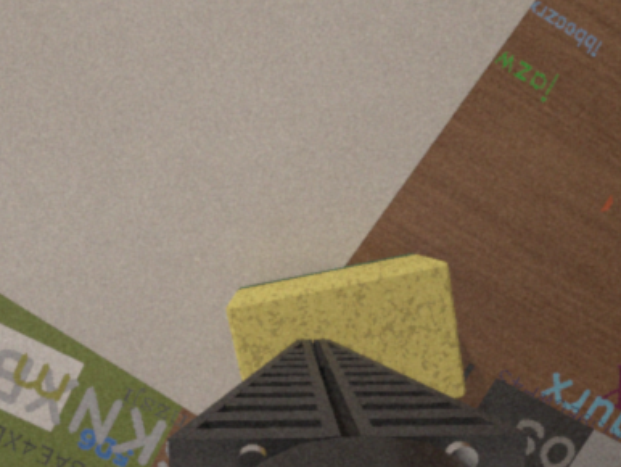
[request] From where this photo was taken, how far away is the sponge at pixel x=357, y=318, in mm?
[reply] ~143 mm
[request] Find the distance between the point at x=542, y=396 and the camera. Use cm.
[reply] ~19.4 cm
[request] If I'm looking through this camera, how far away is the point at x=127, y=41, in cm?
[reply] ~16.8 cm
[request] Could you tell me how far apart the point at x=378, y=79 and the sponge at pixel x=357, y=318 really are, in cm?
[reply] ~12.1 cm
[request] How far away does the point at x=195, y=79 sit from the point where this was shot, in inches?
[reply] ~6.7 in
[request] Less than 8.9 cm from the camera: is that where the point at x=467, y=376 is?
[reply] No
